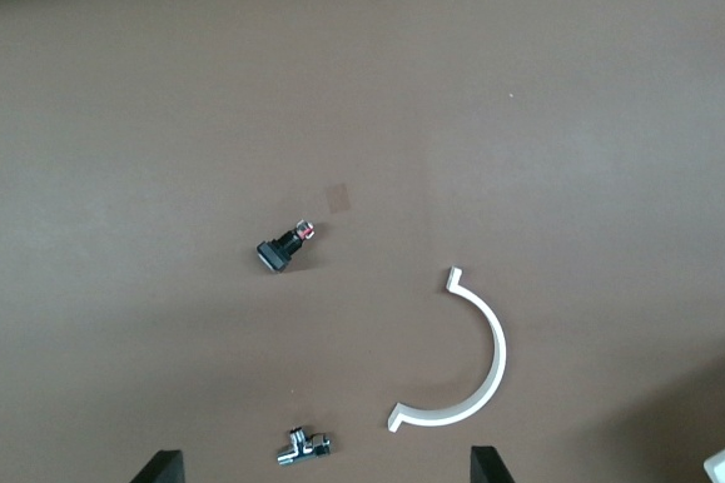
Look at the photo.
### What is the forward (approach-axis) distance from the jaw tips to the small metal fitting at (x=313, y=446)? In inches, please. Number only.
14.2

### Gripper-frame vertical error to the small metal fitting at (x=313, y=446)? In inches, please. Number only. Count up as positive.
-6.3

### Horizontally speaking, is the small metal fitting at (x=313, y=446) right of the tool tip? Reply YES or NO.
NO

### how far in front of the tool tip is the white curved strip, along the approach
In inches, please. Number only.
14.2

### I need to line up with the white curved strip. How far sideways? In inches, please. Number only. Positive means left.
-4.3

